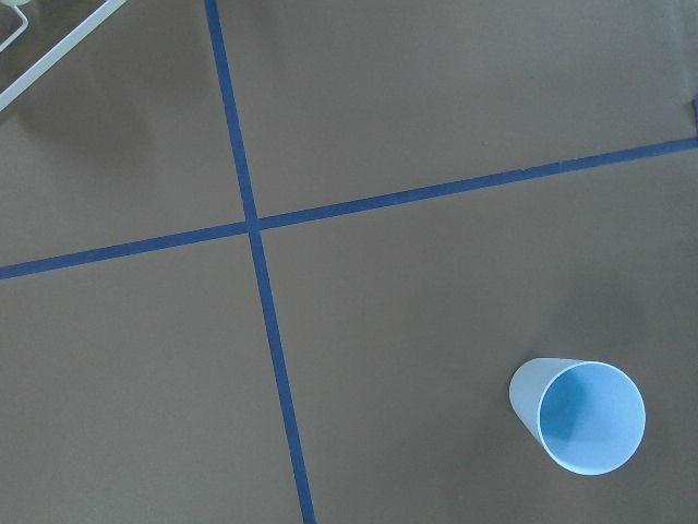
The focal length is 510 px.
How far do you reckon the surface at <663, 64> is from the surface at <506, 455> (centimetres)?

Just about 36.4 centimetres.

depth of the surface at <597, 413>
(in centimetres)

I'd estimate 39.6 centimetres.

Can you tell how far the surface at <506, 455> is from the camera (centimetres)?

It's 42.5 centimetres away.

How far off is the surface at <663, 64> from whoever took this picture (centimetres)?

44.1 centimetres.

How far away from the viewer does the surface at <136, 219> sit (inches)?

It's about 16.4 inches away.

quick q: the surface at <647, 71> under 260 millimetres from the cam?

no

